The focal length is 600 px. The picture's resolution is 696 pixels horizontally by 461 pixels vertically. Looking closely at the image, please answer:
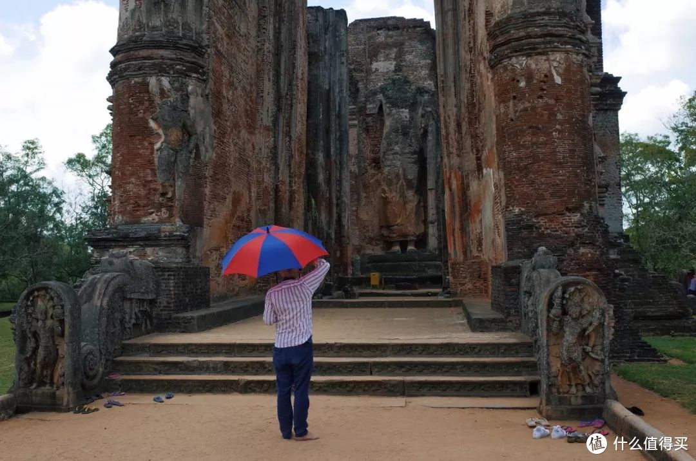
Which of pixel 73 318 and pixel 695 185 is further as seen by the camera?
pixel 695 185

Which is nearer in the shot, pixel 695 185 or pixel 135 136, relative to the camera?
pixel 135 136

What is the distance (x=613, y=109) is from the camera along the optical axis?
1612cm

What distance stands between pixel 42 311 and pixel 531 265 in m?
5.15

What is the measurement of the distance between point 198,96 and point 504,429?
7.03m

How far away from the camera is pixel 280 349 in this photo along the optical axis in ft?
14.5

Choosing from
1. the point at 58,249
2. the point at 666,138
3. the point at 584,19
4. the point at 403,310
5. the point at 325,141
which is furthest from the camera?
the point at 666,138

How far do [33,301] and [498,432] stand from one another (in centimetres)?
445

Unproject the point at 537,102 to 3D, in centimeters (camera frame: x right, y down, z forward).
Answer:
(256, -173, 812)

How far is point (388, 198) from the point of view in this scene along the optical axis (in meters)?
22.3

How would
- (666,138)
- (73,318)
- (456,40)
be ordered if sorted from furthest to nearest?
(666,138) > (456,40) > (73,318)

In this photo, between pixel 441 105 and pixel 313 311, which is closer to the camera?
pixel 313 311

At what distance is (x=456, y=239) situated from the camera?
43.4ft

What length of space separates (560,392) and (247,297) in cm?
791

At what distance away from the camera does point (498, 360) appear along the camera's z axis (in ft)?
20.0

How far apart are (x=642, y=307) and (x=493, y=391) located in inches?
307

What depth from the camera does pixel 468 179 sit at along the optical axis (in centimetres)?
1266

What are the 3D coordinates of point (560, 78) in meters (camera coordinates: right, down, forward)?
(2.87, -2.05, 8.13)

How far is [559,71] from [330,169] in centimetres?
1081

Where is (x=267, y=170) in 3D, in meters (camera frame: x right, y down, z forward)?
(-1.83, -1.35, 13.62)

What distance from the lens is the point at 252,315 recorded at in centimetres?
1084

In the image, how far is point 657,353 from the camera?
835cm

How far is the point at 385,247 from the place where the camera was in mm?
22969
